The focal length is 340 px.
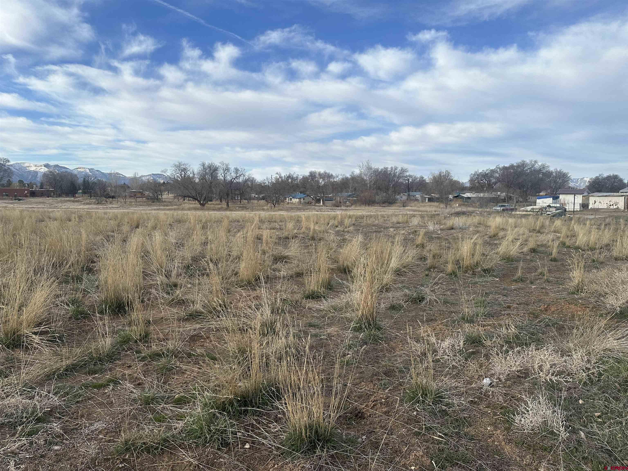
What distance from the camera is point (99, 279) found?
491cm

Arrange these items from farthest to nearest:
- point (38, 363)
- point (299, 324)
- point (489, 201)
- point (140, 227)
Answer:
point (489, 201)
point (140, 227)
point (299, 324)
point (38, 363)

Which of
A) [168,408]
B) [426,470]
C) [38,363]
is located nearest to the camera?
[426,470]

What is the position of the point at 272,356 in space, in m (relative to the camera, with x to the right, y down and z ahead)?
(-0.30, 0.88, 2.49)

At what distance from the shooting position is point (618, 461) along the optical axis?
180cm

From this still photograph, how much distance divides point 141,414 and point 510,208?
4553 cm

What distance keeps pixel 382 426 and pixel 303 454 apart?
54cm

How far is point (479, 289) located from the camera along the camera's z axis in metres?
5.24

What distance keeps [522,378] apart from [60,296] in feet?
16.1

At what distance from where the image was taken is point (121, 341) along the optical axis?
3105mm

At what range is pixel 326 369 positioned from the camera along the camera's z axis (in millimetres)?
2725

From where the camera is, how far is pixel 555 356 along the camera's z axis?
274 centimetres

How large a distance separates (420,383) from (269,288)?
2967 mm

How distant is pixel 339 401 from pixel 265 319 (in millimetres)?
1260

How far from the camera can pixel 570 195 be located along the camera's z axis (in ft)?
173

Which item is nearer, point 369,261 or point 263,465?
point 263,465

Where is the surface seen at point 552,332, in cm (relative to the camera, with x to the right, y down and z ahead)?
(239, 97, 344)

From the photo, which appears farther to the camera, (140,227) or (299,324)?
(140,227)

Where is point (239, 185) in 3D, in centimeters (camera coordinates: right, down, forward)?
(-1474, -987, 6819)

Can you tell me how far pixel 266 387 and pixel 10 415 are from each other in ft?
4.98

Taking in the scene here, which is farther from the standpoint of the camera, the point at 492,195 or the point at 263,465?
the point at 492,195

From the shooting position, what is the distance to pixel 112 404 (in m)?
2.23

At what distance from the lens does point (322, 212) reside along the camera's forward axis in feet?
115
